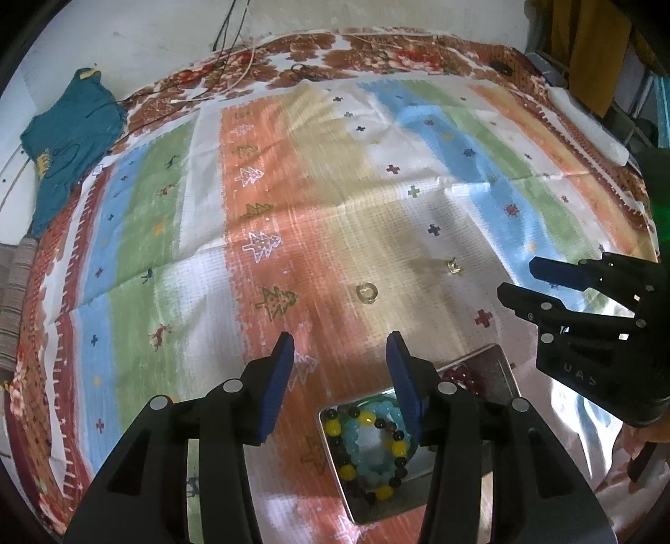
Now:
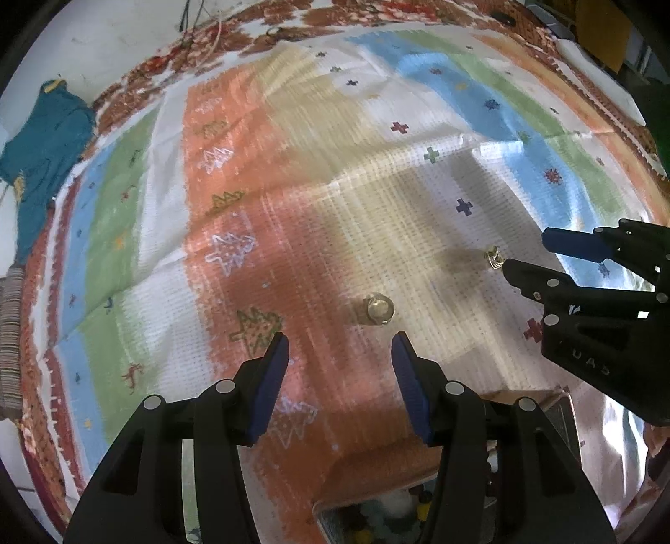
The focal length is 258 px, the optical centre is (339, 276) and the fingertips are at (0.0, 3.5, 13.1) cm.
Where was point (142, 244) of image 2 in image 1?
[182, 232]
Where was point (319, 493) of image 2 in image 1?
[313, 431]
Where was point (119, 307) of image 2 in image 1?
[158, 277]
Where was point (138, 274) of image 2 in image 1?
[178, 254]
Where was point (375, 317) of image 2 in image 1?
[364, 298]
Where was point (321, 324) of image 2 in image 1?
[325, 300]
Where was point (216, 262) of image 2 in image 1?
[250, 251]
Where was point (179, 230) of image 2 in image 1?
[217, 226]
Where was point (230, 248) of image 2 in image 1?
[261, 243]
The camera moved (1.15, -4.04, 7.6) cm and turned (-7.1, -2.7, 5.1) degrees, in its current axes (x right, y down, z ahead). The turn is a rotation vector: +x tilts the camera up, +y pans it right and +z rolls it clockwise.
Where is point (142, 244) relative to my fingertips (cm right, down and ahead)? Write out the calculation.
Match in image 1: (182, 232)
Lens distortion: too large to triangulate
Depth ~ 21.1 cm
Right of the camera ~ -20.8 cm
Down from the camera ~ -3.3 cm
From the fingertips = (right, down, depth) - fingertips = (-20.8, -3.3, 21.1) - (0.0, 3.5, 13.1) = (-20.8, -6.8, 8.0) cm
Between the fingers? no
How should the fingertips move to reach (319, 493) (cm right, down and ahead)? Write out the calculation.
Match in image 1: (313, 431)
Lens distortion: too large to triangulate
Depth ~ 12.9 cm
Right of the camera ~ -1.4 cm
Down from the camera ~ 14.8 cm
From the fingertips = (right, down, depth) - fingertips = (-1.4, 14.8, 12.9) - (0.0, 3.5, 13.1) = (-1.4, 11.3, -0.2) cm
Between the fingers? no
